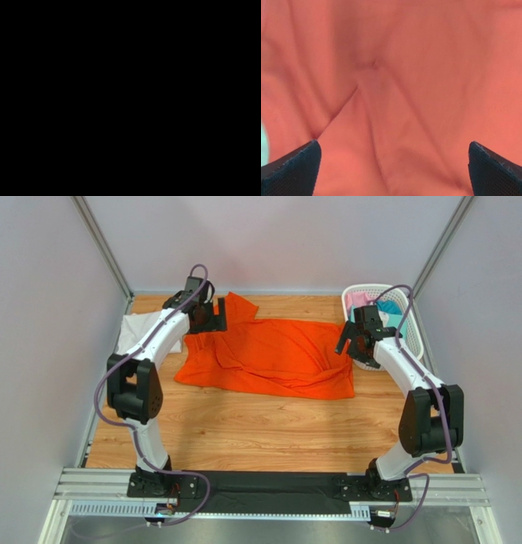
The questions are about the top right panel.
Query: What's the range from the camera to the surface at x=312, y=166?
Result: 13.3cm
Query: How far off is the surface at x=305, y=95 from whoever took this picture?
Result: 25.5cm
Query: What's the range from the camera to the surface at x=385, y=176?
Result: 27.7cm
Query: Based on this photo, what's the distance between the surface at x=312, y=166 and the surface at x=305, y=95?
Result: 13.4cm
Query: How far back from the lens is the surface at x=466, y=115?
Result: 27.3cm
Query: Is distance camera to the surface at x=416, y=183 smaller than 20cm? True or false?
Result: False
